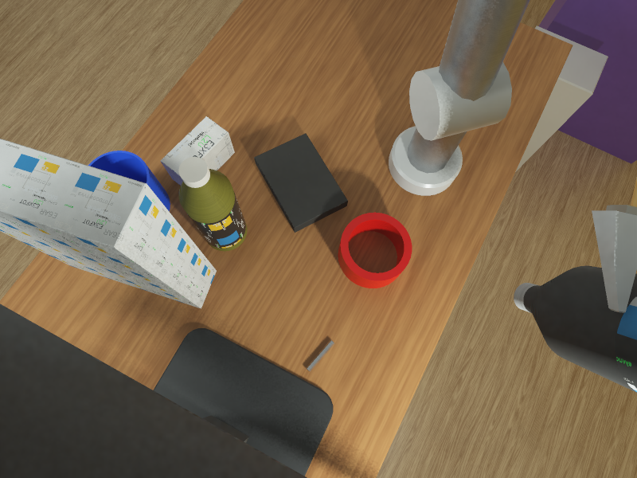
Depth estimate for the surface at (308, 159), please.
I'd estimate 65.0 cm.
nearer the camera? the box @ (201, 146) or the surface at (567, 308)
The surface at (567, 308) is closer.
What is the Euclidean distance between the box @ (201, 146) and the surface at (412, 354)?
It comes to 41.2 cm.
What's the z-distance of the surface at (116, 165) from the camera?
The surface at (116, 165) sits about 59.5 cm away.
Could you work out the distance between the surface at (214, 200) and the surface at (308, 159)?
Roughly 20.9 cm in a straight line.
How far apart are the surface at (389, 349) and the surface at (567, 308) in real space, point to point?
About 27.3 cm.
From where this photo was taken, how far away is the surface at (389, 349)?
58.5 cm from the camera.
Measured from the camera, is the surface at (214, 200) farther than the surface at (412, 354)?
No
